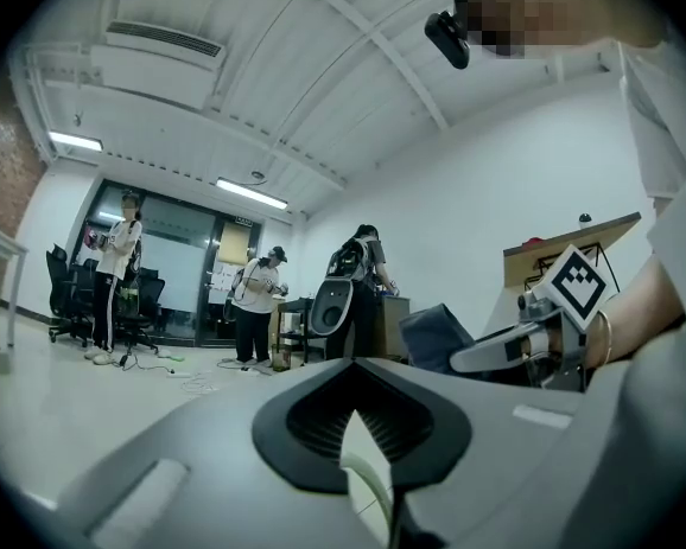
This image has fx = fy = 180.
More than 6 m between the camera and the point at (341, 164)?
nope
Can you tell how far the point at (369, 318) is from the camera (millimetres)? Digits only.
1396
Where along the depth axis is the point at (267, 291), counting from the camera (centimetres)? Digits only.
197.5
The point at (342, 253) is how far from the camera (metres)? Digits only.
1.519
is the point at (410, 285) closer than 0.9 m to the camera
nope
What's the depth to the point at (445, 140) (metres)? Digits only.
1.682
